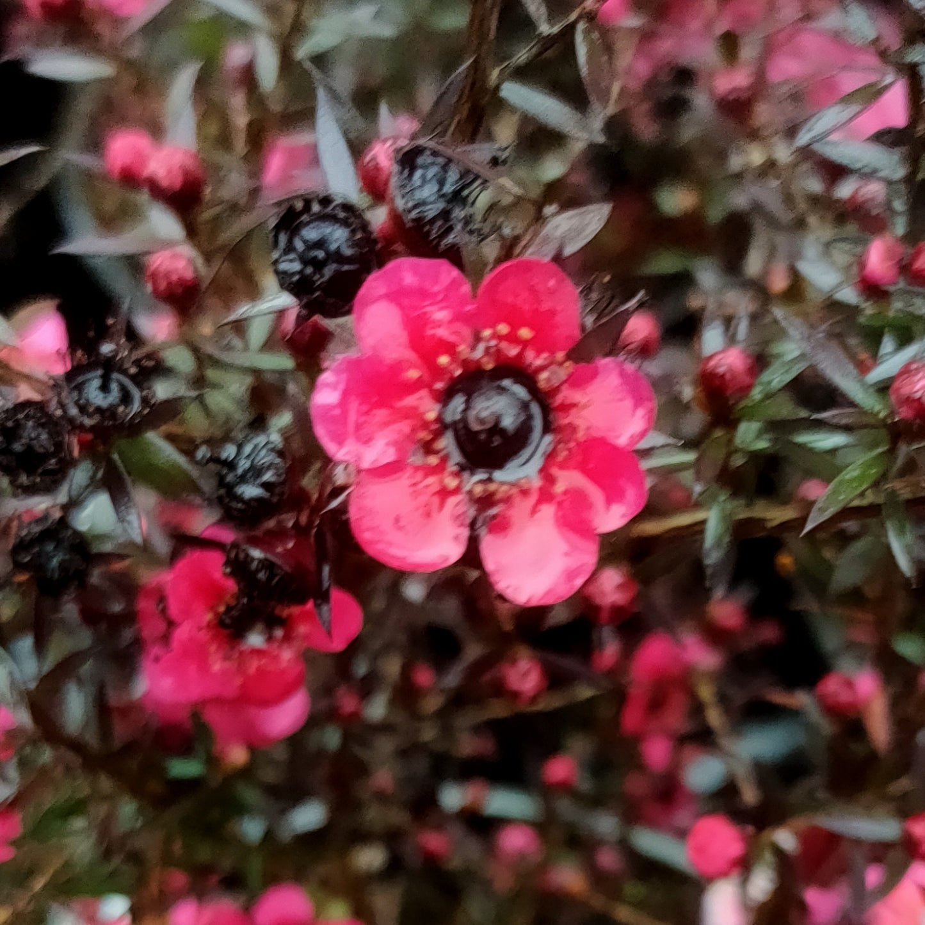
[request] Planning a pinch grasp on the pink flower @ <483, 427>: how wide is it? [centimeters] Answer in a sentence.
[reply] It measures about 1.5 centimetres.
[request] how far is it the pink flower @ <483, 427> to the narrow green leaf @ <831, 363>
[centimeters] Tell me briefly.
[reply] Just about 1.6 centimetres.
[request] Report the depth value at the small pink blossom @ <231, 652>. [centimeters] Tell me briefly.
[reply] Roughly 7.1 centimetres from the viewpoint.
